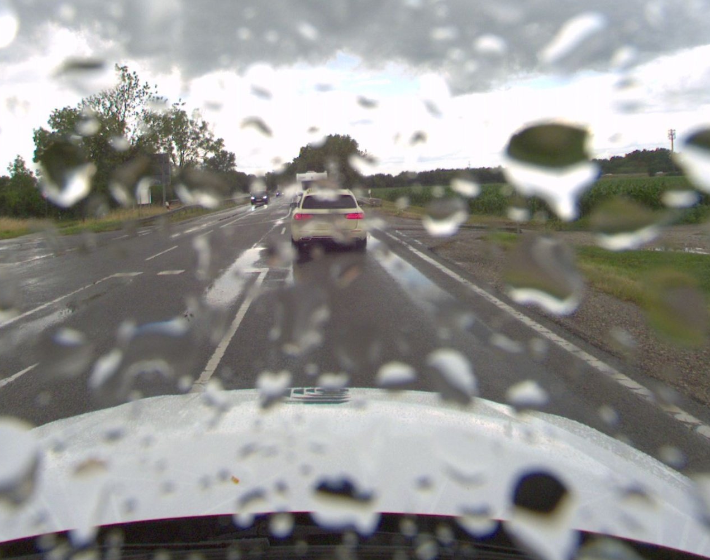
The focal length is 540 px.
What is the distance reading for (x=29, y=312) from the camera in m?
6.85

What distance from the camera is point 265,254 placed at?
12.1 metres

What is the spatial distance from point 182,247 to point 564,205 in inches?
700

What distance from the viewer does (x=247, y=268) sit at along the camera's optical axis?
10032 mm

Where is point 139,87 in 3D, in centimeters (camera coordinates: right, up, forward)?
(-1671, 1450, 3862)

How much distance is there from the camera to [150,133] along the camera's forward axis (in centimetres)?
4489

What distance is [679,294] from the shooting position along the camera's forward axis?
8.33 m

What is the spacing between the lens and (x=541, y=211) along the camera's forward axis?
28861 millimetres

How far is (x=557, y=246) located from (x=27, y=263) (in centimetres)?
1347

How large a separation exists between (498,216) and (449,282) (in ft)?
68.8

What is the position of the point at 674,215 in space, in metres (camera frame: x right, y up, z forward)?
(13.65, 2.90, 24.90)

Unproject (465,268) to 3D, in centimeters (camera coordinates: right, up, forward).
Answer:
(199, 26, 1038)

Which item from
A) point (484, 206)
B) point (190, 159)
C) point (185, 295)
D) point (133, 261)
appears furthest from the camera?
point (190, 159)

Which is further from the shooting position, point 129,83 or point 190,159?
point 190,159

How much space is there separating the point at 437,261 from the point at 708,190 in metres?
21.1

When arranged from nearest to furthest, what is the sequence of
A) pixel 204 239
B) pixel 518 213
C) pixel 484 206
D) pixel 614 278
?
1. pixel 614 278
2. pixel 204 239
3. pixel 518 213
4. pixel 484 206

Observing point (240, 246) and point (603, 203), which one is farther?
point (603, 203)

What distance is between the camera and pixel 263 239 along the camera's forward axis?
15.9 meters

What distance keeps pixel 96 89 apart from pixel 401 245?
3637 centimetres

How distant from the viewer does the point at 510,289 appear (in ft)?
27.6

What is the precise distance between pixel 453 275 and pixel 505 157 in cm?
707

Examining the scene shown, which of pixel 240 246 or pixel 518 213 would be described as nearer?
pixel 240 246

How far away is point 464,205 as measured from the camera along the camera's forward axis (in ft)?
124
